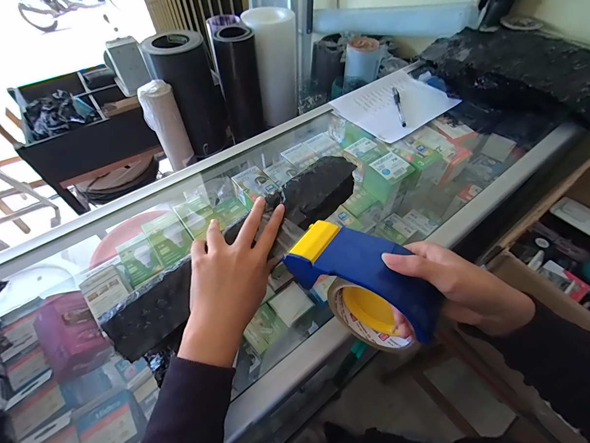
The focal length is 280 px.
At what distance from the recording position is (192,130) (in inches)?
48.45

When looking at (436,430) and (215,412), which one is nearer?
(215,412)

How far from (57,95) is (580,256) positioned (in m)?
2.03

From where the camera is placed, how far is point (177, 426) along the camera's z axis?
0.20 metres

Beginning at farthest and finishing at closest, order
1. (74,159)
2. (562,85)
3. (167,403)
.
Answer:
1. (74,159)
2. (562,85)
3. (167,403)

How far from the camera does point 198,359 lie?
0.22 meters

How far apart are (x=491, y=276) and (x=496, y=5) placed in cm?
109.4

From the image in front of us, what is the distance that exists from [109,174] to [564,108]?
6.275 ft

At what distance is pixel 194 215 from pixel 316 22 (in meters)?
1.56

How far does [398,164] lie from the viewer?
510 millimetres

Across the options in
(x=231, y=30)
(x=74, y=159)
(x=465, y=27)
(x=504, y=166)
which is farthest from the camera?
(x=74, y=159)

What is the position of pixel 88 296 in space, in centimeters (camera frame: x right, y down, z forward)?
(-31.1, 11.3, 42.3)

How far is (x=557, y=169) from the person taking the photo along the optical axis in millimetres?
720

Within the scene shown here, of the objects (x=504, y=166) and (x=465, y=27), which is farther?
(x=465, y=27)

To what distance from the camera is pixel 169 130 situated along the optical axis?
110.7 centimetres

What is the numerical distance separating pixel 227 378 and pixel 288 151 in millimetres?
492

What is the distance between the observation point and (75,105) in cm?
134.2

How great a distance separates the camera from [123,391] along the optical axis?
0.40 m

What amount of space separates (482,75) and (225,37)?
91.8 centimetres

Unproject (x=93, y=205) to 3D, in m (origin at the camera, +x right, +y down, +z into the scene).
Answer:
(-1.156, -0.093, 1.610)

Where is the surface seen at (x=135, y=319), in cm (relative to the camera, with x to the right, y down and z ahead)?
(-15.0, 9.2, 26.4)

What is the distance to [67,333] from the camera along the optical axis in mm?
403

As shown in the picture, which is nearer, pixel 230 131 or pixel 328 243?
pixel 328 243
